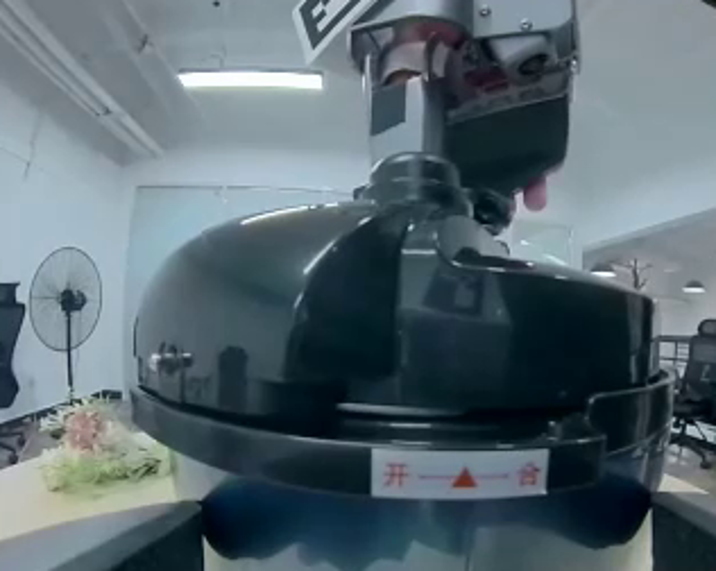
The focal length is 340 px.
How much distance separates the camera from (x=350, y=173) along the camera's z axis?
410.3cm

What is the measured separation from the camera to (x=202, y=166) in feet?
13.26

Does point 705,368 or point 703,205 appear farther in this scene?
point 703,205

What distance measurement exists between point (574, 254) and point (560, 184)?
102.0 cm

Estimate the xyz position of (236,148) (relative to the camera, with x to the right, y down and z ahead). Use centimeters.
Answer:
(-145.7, -161.9, 407.5)

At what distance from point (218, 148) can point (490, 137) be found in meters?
4.51

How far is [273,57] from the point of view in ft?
11.59

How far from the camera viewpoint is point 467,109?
0.20 m

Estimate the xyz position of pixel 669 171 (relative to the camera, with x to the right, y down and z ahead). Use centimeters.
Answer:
(311.3, -137.1, 260.7)

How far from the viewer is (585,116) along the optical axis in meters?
3.64

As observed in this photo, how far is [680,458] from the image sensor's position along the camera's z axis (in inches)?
64.37

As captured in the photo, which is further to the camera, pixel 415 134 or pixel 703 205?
pixel 703 205

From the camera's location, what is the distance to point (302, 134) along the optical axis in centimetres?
411.4

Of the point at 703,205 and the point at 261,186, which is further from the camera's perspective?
the point at 261,186

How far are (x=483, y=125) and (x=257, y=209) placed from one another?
4.05 meters

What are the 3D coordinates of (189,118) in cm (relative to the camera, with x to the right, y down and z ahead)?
(-209.5, -203.1, 405.6)

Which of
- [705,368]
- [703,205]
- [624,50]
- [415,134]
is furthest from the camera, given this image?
[624,50]

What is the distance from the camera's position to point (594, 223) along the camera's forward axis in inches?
154.11

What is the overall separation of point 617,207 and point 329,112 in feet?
12.13

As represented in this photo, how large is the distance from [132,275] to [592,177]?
5.93 meters

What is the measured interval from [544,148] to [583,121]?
494.7cm

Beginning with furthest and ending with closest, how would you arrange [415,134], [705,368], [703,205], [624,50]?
[624,50], [703,205], [705,368], [415,134]

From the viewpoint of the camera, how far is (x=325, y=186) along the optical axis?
4.07 metres
